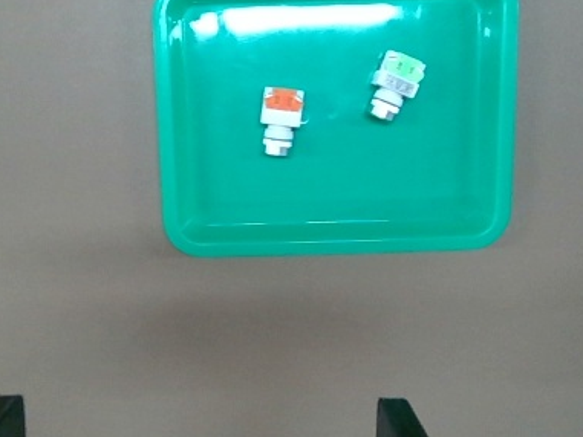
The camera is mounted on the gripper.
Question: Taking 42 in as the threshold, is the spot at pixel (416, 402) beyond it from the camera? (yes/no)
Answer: No.

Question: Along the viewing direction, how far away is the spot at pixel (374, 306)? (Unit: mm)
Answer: 626

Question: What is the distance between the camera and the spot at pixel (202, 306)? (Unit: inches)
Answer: 24.1

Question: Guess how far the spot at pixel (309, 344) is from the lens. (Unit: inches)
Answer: 24.8

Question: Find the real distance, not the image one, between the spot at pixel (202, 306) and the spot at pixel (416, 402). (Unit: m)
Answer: 0.250

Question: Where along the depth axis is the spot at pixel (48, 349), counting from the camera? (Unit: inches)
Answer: 24.1

